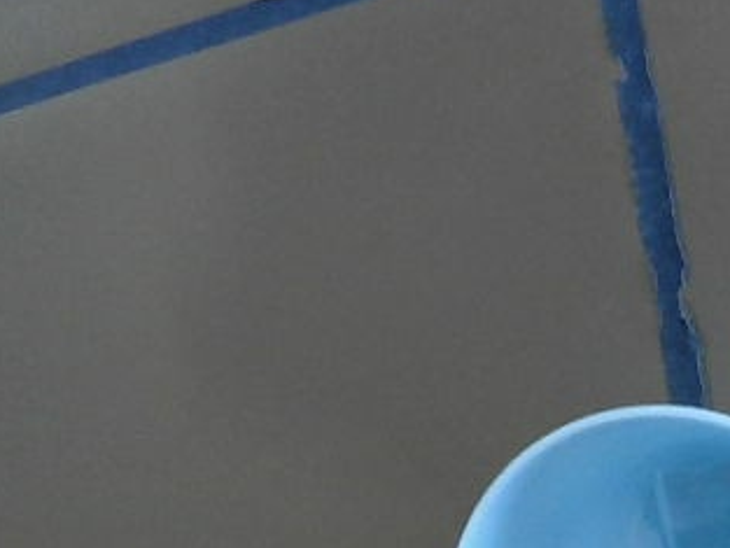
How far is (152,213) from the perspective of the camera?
32.7cm

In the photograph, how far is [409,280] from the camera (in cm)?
28.7

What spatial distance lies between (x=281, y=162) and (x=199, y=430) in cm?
8.0

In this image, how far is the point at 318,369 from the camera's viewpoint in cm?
29.8

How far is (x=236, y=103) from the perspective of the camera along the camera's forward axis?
1.036ft

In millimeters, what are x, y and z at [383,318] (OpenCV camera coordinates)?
(5, 12, 290)

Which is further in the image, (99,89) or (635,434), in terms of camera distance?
(99,89)

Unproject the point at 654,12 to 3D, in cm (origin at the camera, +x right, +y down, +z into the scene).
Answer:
(7.2, -6.5, 26.1)

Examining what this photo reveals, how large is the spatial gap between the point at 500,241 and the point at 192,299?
0.316 feet

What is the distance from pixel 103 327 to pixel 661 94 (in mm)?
178

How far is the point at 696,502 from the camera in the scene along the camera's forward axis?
22.7 centimetres

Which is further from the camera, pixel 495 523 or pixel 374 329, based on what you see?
pixel 374 329

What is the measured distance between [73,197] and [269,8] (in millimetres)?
87

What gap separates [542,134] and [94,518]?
0.175m

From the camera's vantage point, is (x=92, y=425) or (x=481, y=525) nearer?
(x=481, y=525)

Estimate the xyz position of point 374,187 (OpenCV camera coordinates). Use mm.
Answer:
(3, -24, 294)

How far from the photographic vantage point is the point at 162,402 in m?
0.321

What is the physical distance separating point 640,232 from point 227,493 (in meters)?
0.137

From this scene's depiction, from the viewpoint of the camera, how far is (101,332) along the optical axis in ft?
1.091

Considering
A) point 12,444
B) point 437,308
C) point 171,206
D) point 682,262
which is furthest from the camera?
point 12,444

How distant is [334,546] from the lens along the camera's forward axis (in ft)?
0.958

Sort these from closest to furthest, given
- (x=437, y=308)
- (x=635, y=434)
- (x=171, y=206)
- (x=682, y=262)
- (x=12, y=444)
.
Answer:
(x=635, y=434) → (x=682, y=262) → (x=437, y=308) → (x=171, y=206) → (x=12, y=444)

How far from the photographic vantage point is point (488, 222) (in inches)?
10.93
